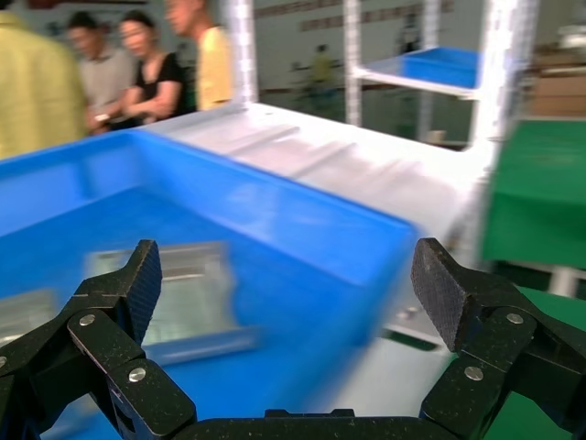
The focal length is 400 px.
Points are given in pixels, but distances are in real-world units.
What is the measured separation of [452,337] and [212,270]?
0.785 ft

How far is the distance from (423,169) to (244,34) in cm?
47.8

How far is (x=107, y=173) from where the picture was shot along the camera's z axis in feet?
1.420

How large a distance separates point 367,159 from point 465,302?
19.98 inches

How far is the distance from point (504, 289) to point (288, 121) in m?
0.694

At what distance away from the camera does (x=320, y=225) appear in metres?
0.347

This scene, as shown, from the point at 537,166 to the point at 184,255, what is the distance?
1326 millimetres

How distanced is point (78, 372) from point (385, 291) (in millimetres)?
191

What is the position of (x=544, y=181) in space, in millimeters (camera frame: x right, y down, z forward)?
(719, -112, 1210)

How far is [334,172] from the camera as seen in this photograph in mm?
571

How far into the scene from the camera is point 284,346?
0.273 metres

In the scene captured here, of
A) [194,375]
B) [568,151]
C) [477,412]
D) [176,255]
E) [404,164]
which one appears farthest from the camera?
[568,151]

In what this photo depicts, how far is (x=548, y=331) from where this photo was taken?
0.107 m

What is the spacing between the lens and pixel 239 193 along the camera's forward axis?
38.6 cm

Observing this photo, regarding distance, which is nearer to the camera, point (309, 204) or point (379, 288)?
point (379, 288)

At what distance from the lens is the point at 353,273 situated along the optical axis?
338mm

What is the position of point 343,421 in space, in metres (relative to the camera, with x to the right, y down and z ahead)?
(0.009, 0.036, 0.071)

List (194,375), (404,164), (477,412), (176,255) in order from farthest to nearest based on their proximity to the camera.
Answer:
(404,164), (176,255), (194,375), (477,412)

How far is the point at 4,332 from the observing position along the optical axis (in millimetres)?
245

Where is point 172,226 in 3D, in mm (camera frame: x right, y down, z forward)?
(-122, 7, 395)

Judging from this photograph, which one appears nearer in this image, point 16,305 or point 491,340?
point 491,340

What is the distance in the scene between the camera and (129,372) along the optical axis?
8.4cm

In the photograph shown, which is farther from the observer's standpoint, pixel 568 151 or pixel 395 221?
pixel 568 151
